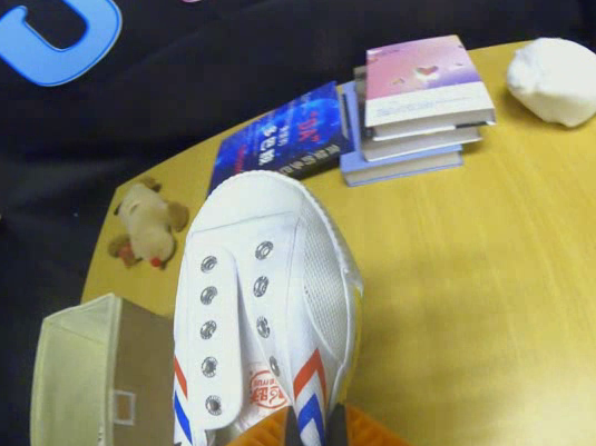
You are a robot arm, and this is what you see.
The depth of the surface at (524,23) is 57.3 cm.
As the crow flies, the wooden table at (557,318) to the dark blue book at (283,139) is 47.3 cm.
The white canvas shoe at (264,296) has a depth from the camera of 14.7 cm.
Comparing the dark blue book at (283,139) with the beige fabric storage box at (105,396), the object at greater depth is the dark blue book.
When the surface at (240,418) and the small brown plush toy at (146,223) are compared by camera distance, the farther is the small brown plush toy at (146,223).
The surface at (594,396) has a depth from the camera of 21.1 cm.
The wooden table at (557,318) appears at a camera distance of 27.8 cm.
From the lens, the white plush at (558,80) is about 33.6 cm away.
